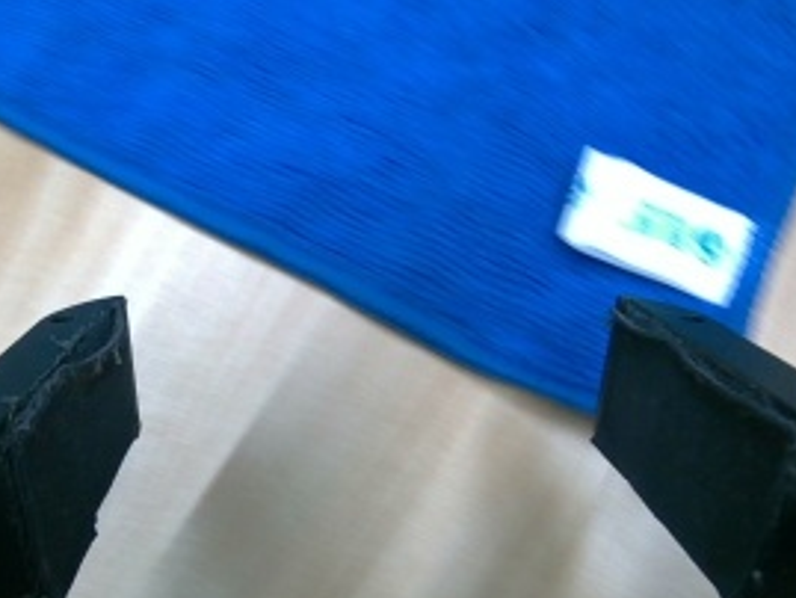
Q1. Tell me how long the little white label @ (637, 223) is, end to end. Give it in cm.
A1. 3.6cm

Q2. Work out how far the little white label @ (637, 223) is from the camera's viewpoint. Give it in cm.
A2. 13.3cm

Q3. So how far away from us is the blue cloth @ (359, 131) in this picture? Give it in cm.
A3. 14.6cm

